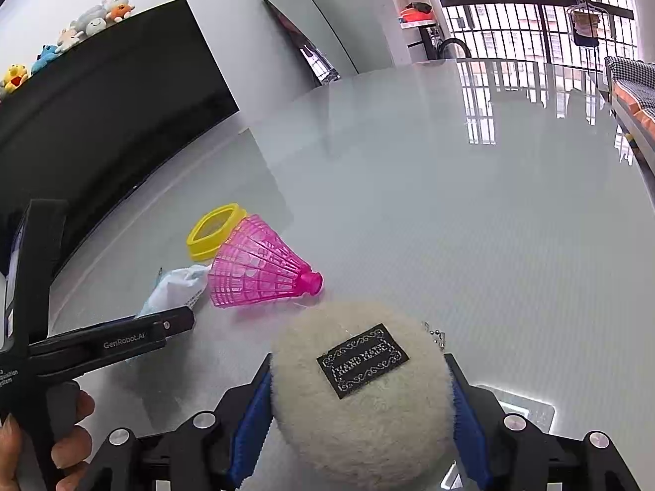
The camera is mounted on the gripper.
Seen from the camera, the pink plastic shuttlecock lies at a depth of 19 cm.
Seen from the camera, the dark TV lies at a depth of 92 cm.
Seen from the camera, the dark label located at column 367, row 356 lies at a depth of 10 cm.
